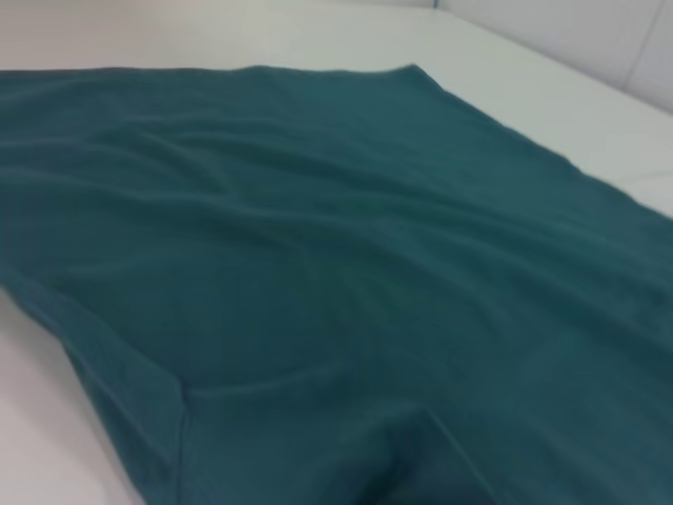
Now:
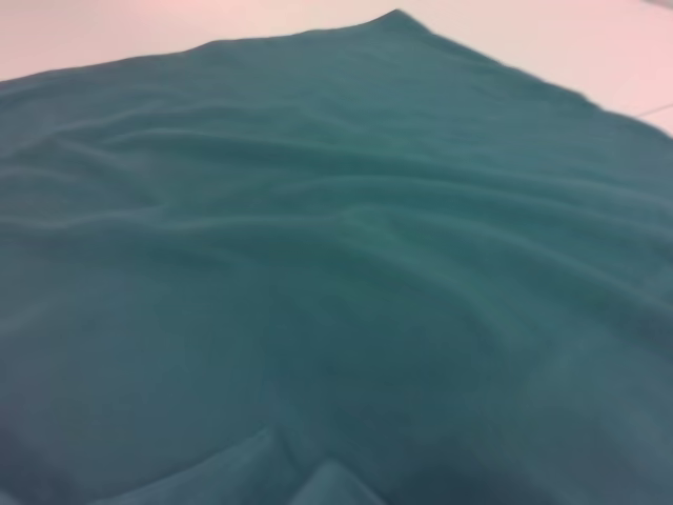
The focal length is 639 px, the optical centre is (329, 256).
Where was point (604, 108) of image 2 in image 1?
[583, 172]
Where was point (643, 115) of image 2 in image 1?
[614, 182]
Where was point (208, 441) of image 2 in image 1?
[287, 370]
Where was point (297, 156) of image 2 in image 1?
[335, 172]
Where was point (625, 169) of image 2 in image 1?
[599, 222]
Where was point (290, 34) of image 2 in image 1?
[321, 70]
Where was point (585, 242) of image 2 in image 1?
[568, 271]
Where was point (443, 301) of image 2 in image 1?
[459, 298]
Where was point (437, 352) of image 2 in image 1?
[456, 333]
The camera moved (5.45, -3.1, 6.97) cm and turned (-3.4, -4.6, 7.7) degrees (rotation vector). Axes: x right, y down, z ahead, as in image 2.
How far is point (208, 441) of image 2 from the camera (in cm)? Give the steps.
Match in image 1: (287, 370)
Lens distortion: small
With the camera's turn undone = (287, 370) rotated by (3.4, 4.6, -7.7) degrees = (351, 332)
Disparity in x = 351 − 208 = 143 px
Pixels from centre = 351 − 329 = 22 px
Depth = (focal length × move right − pixels from centre × move ahead) / disparity = (639 × 5.45 − 22 × 6.97) / 143 = (3482.55 − 153.34) / 143 = 3329.21 / 143 = 23.3 cm
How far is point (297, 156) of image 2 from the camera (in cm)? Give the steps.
Match in image 1: (335, 172)
Lens distortion: small
With the camera's turn undone = (335, 172) rotated by (3.4, 4.6, -7.7) degrees = (373, 129)
Disparity in x = 373 − 297 = 76 px
Pixels from centre = 373 − 329 = 44 px
Depth = (focal length × move right − pixels from centre × move ahead) / disparity = (639 × 5.45 − 44 × 6.97) / 76 = (3482.55 − 306.68) / 76 = 3175.87 / 76 = 41.8 cm
